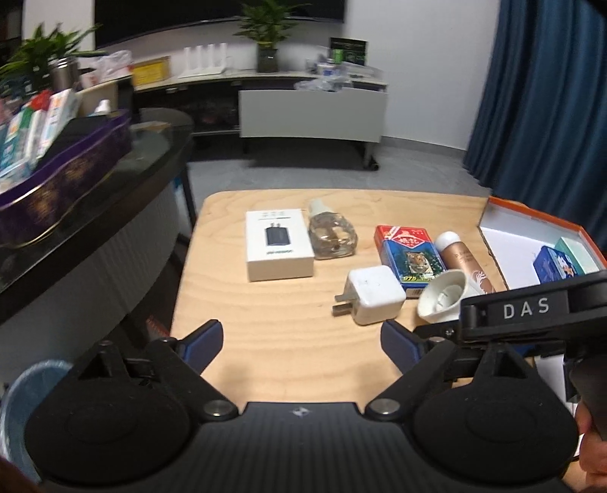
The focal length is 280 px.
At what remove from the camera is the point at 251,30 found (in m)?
0.96

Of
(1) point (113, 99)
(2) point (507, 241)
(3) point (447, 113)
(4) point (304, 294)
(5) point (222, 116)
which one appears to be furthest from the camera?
(3) point (447, 113)

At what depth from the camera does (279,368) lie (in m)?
0.19

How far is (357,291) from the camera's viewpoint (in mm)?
216

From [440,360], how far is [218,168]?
1.36 meters

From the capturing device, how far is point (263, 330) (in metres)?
0.22

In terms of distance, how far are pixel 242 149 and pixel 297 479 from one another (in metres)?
1.57

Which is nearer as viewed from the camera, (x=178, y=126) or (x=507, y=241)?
(x=507, y=241)

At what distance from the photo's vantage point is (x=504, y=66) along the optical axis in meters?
1.00

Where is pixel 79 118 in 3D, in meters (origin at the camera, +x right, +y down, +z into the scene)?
(-0.305, -0.192, 0.257)

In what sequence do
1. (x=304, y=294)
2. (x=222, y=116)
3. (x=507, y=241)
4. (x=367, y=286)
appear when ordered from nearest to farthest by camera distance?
(x=367, y=286) → (x=304, y=294) → (x=507, y=241) → (x=222, y=116)

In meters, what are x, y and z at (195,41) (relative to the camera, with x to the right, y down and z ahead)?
(-0.574, -1.157, 1.087)

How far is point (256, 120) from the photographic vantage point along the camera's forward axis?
1.06m

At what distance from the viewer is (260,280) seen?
0.831 ft

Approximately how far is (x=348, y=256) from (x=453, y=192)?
4.194 feet

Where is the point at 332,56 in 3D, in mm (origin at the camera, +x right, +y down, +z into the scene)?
(148, -1056, 1193)

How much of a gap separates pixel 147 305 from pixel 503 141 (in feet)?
5.76

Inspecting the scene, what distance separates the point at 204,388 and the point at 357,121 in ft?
3.99

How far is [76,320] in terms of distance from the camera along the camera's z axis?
0.929 feet

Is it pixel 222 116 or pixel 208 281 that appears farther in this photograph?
pixel 222 116

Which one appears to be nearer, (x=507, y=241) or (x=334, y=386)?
(x=334, y=386)

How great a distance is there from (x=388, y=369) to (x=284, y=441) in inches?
6.70

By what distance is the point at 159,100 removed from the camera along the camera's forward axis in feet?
3.40
